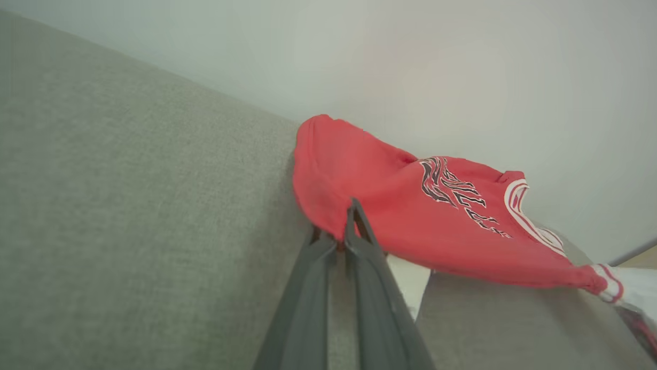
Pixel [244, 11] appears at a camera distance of 35 cm.
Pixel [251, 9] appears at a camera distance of 35 cm.
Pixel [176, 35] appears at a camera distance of 36 cm.
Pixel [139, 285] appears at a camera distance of 10 cm.
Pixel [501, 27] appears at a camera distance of 39 cm.
